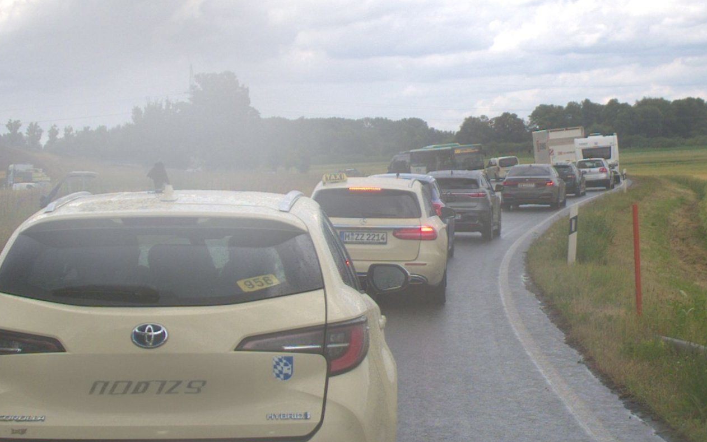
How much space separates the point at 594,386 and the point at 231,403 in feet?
24.8

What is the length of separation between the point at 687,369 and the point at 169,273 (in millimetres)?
7236

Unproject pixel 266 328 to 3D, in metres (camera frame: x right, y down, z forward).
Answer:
(-0.30, 0.37, 6.59)

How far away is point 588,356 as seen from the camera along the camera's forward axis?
16.1m

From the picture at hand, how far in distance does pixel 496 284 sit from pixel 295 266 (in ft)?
64.0

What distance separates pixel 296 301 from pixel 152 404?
1.99 feet

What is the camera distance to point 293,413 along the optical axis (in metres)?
6.55

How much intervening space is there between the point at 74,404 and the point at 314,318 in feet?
3.06

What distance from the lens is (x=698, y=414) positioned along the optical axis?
11.4 meters

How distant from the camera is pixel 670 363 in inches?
563

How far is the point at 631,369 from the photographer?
1407 centimetres

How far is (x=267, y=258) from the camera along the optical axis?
7.29 m

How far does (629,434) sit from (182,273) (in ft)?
15.2

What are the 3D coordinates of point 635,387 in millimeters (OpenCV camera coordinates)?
(1972, 1157, 13457)

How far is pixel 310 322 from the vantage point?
6.69m

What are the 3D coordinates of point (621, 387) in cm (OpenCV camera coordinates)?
(191, 118, 1371)

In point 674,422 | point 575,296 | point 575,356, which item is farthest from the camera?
point 575,296

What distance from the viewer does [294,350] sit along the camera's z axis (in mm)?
6628

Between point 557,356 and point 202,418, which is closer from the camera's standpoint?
point 202,418

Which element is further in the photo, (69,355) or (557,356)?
(557,356)

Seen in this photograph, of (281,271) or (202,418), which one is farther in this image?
(281,271)

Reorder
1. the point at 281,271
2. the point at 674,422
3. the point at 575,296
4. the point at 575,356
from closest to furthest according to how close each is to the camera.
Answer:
the point at 281,271
the point at 674,422
the point at 575,356
the point at 575,296

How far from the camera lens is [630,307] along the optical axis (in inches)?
786
